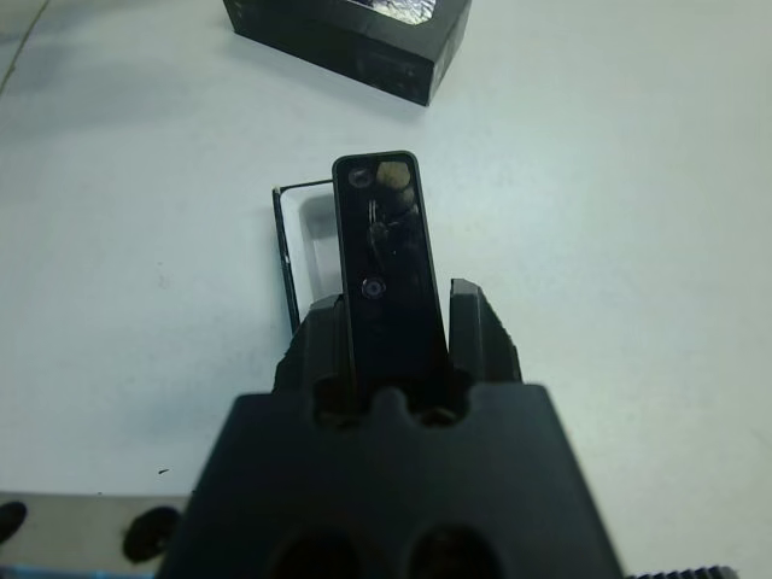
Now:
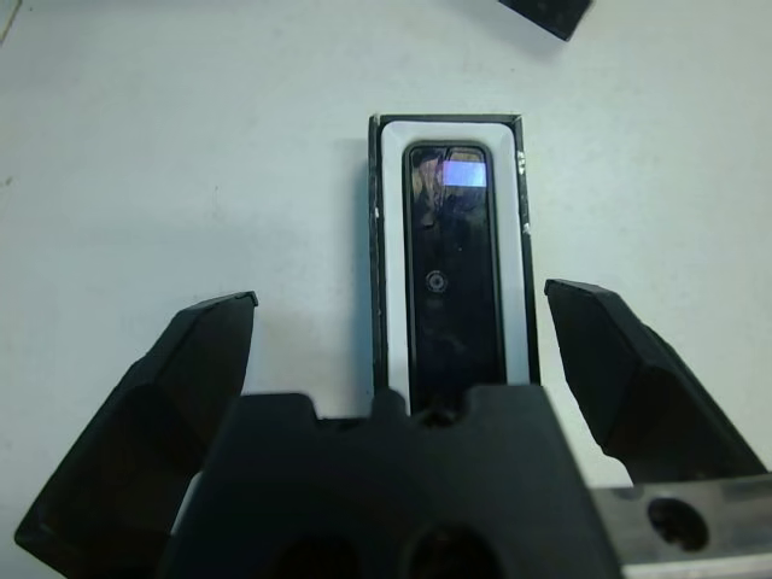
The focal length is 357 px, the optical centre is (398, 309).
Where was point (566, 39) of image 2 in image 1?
[426, 105]
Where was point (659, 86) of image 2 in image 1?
[505, 126]
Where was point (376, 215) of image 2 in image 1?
[287, 261]
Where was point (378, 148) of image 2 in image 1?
[280, 212]
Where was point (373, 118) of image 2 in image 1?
[275, 190]
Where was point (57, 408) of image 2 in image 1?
[39, 470]
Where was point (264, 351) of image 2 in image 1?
[213, 390]
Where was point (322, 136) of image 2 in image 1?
[241, 208]
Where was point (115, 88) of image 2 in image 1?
[65, 197]
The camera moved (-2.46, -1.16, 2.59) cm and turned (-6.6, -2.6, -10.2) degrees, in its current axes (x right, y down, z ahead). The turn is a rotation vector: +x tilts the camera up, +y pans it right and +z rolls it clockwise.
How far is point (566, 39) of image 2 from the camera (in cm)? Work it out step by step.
Match in image 1: (426, 105)
Lens distortion: small
Corrected for the turn = (426, 105) rotated by (6.6, 2.6, 10.2) degrees = (488, 55)
Parallax in x = 488 - 566 = -78 px
Pixels from centre = 488 - 398 = 90 px
Depth = (focal length · move right - pixels from centre · move ahead) / parallax = (357 · (-2.46) - 90 · 2.59) / (-78) = (-878.22 - 233.1) / (-78) = -1111.32 / (-78) = 14.2 cm
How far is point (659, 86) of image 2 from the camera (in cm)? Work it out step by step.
Match in image 1: (505, 126)
Lens distortion: small
Corrected for the turn = (505, 126) rotated by (6.6, 2.6, 10.2) degrees = (568, 93)
Parallax in x = 568 - 659 = -91 px
Pixels from centre = 568 - 398 = 170 px
Depth = (focal length · move right - pixels from centre · move ahead) / parallax = (357 · (-2.46) - 170 · 2.59) / (-91) = (-878.22 - 440.3) / (-91) = -1318.52 / (-91) = 14.5 cm
